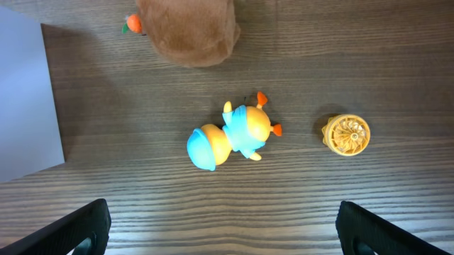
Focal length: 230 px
1. If the photo is revealed on screen with an upward wipe, which of the yellow toy at (x=345, y=131) or the brown plush toy at (x=189, y=27) shows up first?
The yellow toy.
2. As the camera sees it, on which side, left or right, is the brown plush toy at (x=189, y=27) free to be touched without a sideways swipe also catching the yellow toy at (x=345, y=131)?
Left.
3. If someone blew on the yellow toy at (x=345, y=131) from the side facing away from the middle of the photo, which way would it drift in the image, left or right?
Left.
4. With a gradient filter shading the upper part of the frame, which of the yellow toy at (x=345, y=131) or the brown plush toy at (x=189, y=27) receives heavier shading?
The brown plush toy.
